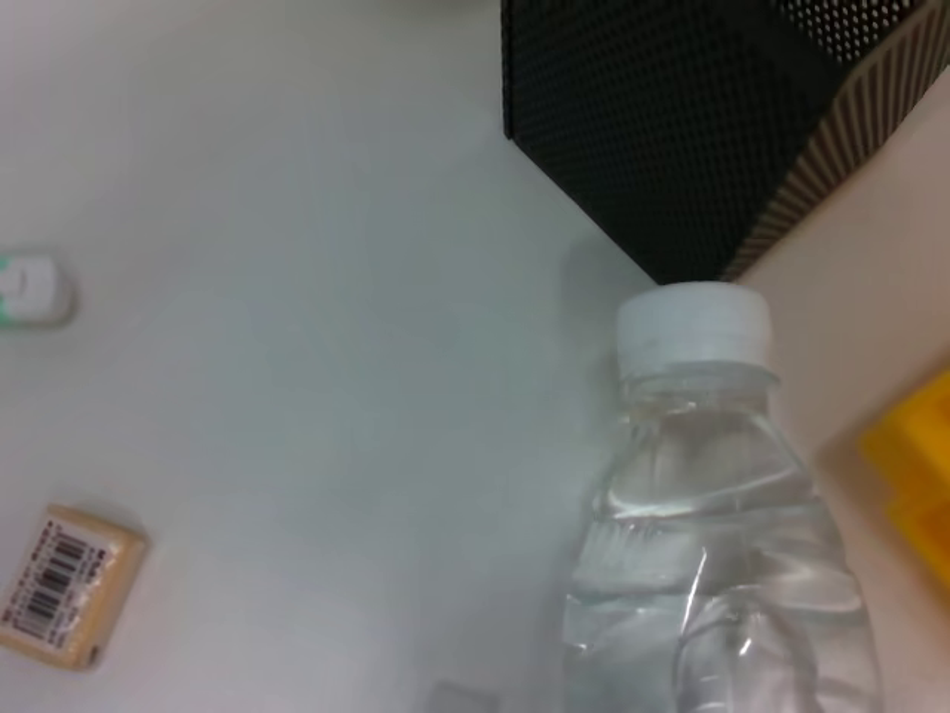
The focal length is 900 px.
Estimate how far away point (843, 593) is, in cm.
19.0
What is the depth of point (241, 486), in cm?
21.7
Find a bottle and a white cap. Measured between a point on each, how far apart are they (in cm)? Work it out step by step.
Bottle: pixel (714, 597), depth ≈ 18.4 cm
White cap: pixel (688, 323), depth ≈ 18.4 cm
Offset across the image ≈ 5.6 cm
Depth offset = 18.4 - 18.4 = 0.0 cm
Straight-line distance = √(offset across the image² + depth offset²) = √(5.6² + 0.0²) = 5.6 cm
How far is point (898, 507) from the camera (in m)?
0.180
